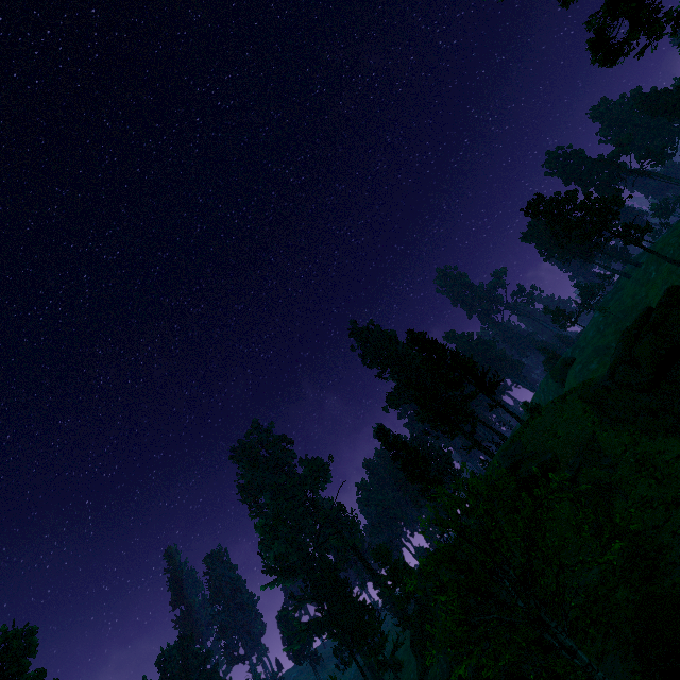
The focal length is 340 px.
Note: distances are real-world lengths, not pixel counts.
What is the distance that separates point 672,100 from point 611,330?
2133 inches

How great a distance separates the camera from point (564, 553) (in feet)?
77.6

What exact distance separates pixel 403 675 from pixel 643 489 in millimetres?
74693

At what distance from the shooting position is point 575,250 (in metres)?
77.1

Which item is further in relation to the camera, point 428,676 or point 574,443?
point 428,676

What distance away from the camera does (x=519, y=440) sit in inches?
1212

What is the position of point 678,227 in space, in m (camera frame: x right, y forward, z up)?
(61.27, 61.56, 20.30)

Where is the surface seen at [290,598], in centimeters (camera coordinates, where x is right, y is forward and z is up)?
(-1147, 7894, -6007)

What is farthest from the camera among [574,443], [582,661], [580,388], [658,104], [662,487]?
[658,104]

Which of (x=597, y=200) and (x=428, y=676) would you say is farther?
(x=428, y=676)

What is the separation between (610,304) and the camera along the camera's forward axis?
233 feet

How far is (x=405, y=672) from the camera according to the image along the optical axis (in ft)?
221

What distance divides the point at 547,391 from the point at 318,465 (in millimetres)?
55519

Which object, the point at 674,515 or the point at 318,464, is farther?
the point at 318,464

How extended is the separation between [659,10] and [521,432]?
97.1 feet

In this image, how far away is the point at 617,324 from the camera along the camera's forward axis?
204ft

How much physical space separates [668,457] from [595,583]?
860cm

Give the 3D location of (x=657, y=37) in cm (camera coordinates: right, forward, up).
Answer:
(1912, 2050, 1823)

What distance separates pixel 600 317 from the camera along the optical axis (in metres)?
71.4

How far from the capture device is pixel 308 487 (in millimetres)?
74688

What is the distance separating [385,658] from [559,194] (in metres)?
78.6

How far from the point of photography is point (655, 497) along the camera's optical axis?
19438mm

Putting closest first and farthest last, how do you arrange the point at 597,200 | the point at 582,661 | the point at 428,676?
the point at 582,661
the point at 597,200
the point at 428,676
